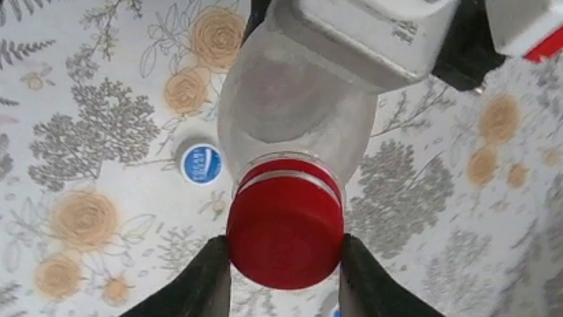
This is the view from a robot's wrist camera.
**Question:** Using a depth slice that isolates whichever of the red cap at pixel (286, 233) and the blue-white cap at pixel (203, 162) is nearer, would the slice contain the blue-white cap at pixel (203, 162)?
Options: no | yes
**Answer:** no

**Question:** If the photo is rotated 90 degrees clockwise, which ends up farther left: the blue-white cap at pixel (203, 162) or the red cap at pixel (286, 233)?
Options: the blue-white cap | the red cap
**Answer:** the red cap

